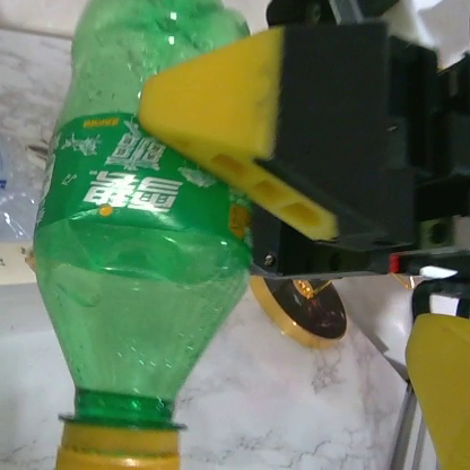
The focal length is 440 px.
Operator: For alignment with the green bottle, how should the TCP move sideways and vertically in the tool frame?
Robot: 0.4 inches to the left; 0.5 inches up
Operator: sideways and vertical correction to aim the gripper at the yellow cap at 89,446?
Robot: 0.8 inches to the left; 0.8 inches down
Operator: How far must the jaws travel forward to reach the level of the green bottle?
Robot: 0.8 inches
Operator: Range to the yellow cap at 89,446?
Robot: 3.7 inches
